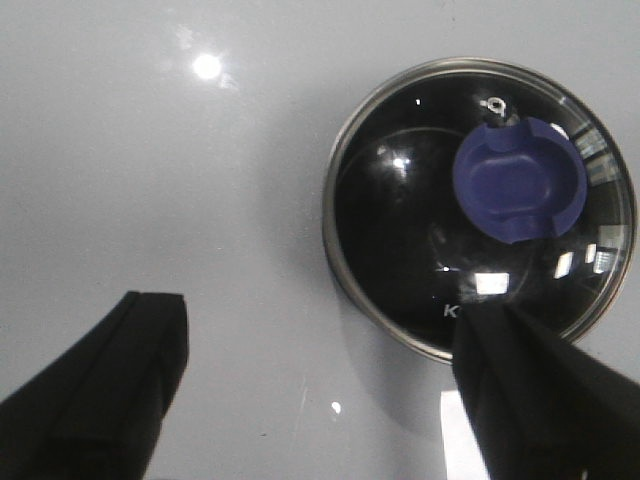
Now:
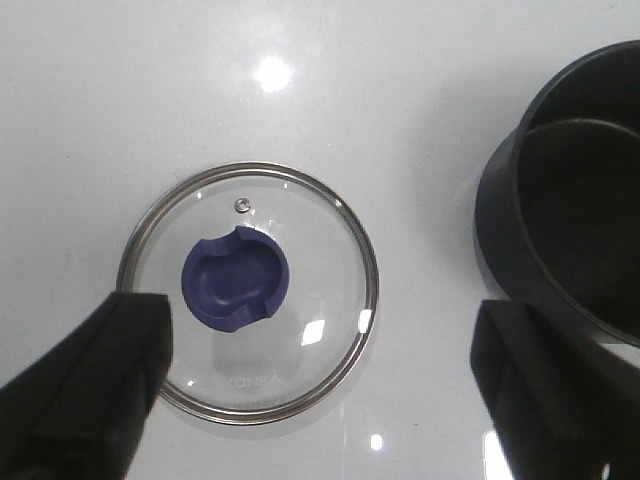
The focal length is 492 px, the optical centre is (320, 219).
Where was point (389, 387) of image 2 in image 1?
[240, 400]
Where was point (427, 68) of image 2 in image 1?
[276, 74]
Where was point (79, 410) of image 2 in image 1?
on the gripper
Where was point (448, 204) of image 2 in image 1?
[298, 213]
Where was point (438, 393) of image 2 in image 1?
[288, 401]
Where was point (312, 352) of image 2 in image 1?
hidden
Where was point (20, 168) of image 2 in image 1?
out of view
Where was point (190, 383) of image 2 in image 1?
hidden
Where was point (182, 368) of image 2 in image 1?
hidden
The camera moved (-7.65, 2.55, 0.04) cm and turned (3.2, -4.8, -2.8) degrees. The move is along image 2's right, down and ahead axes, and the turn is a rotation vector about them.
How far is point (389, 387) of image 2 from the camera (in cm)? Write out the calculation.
Same point in image 1: (240, 400)
Lens distortion: small
Corrected for the turn = (240, 400) rotated by (-3.2, 4.8, 2.8) degrees = (271, 426)
Disparity in x = 271 - 389 = -118 px
Pixels from centre = 271 - 320 = -49 px
Depth = (focal length * move right - pixels from centre * move ahead) / disparity = (492 * (-7.65) - (-49) * 0.04) / (-118) = (-3763.8 - (-1.96)) / (-118) = -3761.84 / (-118) = 31.9 cm
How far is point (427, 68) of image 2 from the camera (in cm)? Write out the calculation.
Same point in image 1: (276, 74)
Lens distortion: small
Corrected for the turn = (276, 74) rotated by (-3.2, 4.8, 2.8) degrees = (324, 103)
Disparity in x = 324 - 427 = -103 px
Pixels from centre = 324 - 320 = 4 px
Depth = (focal length * move right - pixels from centre * move ahead) / disparity = (492 * (-7.65) - 4 * 0.04) / (-103) = (-3763.8 - 0.16) / (-103) = -3763.96 / (-103) = 36.5 cm
